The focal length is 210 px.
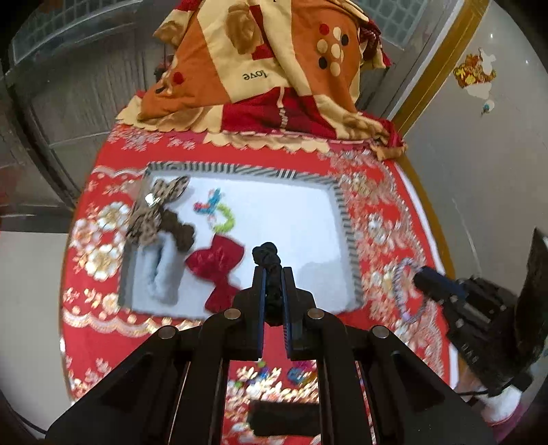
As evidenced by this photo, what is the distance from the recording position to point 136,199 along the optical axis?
253 mm

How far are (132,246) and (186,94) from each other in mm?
345

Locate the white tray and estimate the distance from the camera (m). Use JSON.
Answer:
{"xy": [291, 212], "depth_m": 0.350}

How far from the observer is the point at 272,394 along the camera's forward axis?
0.706 feet

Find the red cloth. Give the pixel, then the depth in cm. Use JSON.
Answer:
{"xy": [376, 225], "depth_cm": 38.8}

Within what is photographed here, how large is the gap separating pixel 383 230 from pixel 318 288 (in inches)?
7.77

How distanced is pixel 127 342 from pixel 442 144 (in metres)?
1.043

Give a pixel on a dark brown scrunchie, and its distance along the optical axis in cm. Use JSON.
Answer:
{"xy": [180, 231], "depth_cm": 26.7}

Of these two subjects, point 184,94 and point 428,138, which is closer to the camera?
point 184,94

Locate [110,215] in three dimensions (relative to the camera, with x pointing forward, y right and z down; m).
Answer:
(0.272, -0.262, -0.014)

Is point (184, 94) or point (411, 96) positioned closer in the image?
point (184, 94)

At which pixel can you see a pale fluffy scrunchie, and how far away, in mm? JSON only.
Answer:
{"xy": [160, 274], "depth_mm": 216}

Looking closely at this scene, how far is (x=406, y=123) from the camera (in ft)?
2.312

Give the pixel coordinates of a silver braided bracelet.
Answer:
[399,284]

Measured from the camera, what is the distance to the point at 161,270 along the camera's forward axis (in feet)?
0.713

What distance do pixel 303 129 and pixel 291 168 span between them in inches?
4.96

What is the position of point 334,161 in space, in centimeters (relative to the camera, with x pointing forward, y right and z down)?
(44.5, 14.2, -14.0)

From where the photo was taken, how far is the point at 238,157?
1.259 feet

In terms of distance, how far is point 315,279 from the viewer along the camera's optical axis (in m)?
0.306

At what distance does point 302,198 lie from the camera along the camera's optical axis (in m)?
0.370

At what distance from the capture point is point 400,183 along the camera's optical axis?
0.480 metres

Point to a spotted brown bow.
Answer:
[156, 208]

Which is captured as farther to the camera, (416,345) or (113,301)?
(416,345)
